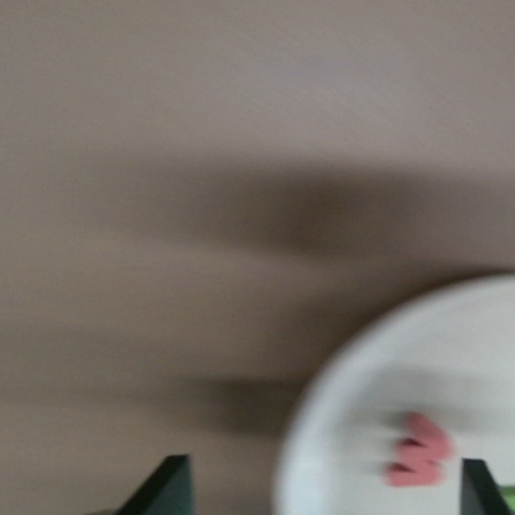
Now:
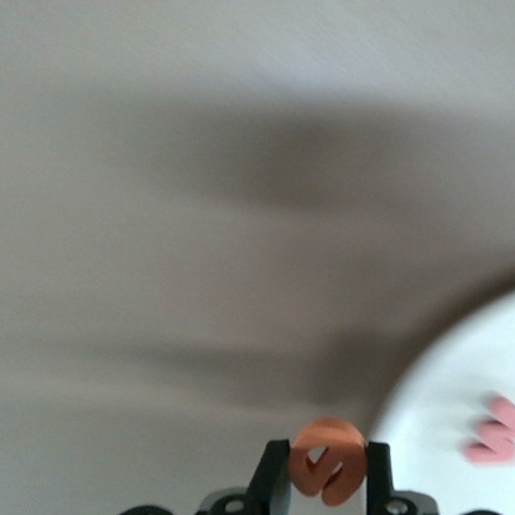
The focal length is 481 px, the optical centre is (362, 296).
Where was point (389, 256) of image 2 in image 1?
[293, 274]
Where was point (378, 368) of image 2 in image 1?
[292, 388]
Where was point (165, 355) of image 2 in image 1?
[80, 378]
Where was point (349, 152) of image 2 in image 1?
[246, 173]
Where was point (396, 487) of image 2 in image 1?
[317, 512]
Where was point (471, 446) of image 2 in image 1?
[391, 469]
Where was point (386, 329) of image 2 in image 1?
[297, 348]
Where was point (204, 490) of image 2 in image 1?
out of view
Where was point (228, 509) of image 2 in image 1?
on the gripper
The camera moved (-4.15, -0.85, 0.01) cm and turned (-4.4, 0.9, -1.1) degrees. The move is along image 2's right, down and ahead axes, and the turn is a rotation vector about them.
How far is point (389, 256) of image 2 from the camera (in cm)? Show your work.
Same point in image 1: (293, 274)
Lens distortion: small
Without the rotation = (293, 274) rotated by (4.4, -0.9, 1.1) degrees = (286, 235)
Disparity in x = 286 − 389 = -103 px
Pixels from centre = 286 − 362 = -76 px
Depth = (focal length × move right − pixels from centre × move ahead) / disparity = (481 × (-4.15) − (-76) × 0.01) / (-103) = (-1996.15 − (-0.76)) / (-103) = -1995.39 / (-103) = 19.4 cm
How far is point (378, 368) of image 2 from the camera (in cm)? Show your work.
Same point in image 1: (292, 388)
Lens distortion: small
Without the rotation = (292, 388) rotated by (4.4, -0.9, 1.1) degrees = (284, 349)
Disparity in x = 284 − 378 = -94 px
Pixels from centre = 284 − 362 = -78 px
Depth = (focal length × move right − pixels from centre × move ahead) / disparity = (481 × (-4.15) − (-78) × 0.01) / (-94) = (-1996.15 − (-0.78)) / (-94) = -1995.37 / (-94) = 21.2 cm
